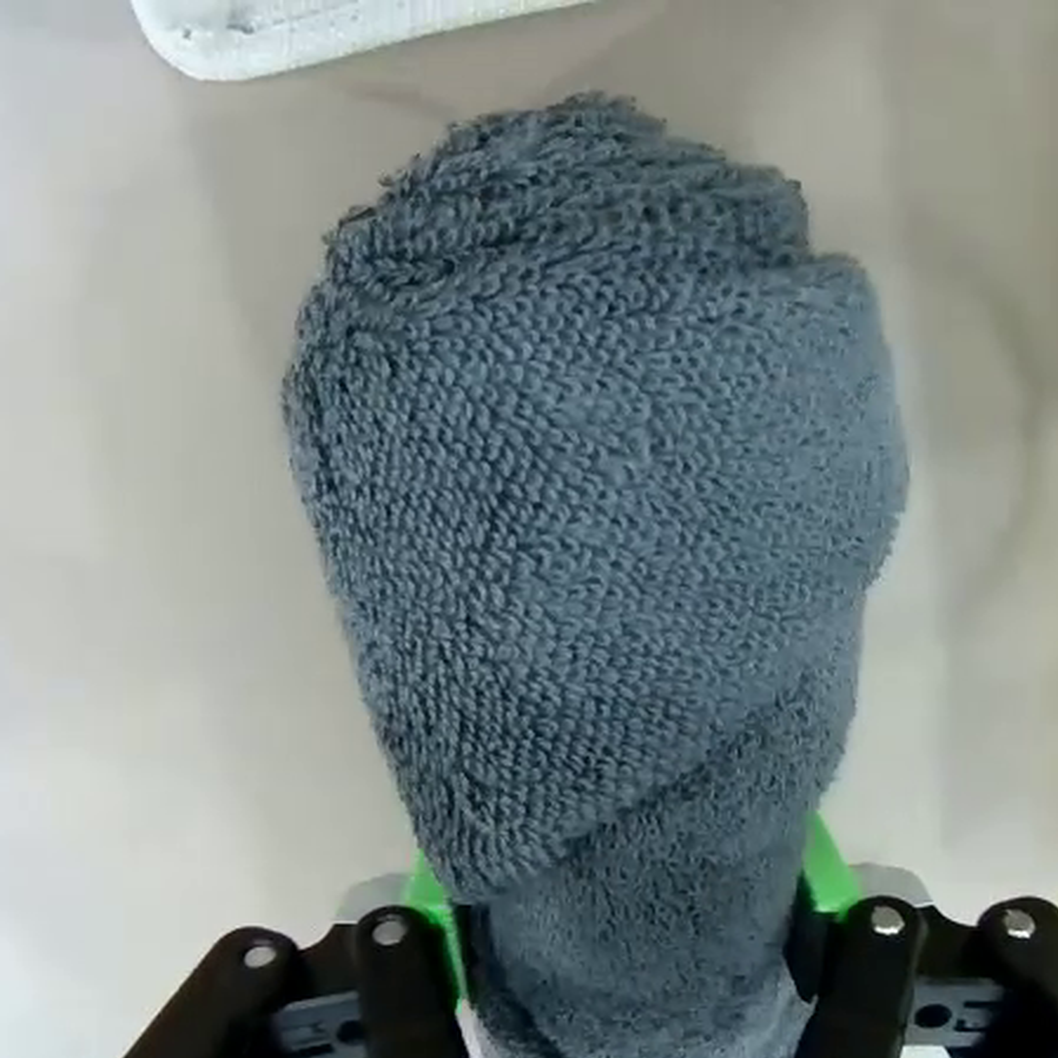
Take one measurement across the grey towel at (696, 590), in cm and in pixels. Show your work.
Physical size ≈ 6.6 cm
Edge pixels: (358, 680), (893, 539)
Size in the image = sqrt((893 - 358)^2 + (680 - 539)^2) = 553 px
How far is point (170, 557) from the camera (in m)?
0.15
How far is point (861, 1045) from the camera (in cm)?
8.0
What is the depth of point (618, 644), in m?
0.09
